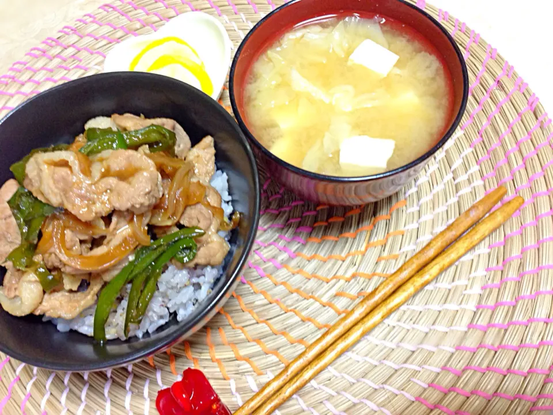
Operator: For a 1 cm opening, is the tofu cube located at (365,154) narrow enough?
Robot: nope
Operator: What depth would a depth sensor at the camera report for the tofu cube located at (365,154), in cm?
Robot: 27.9 cm
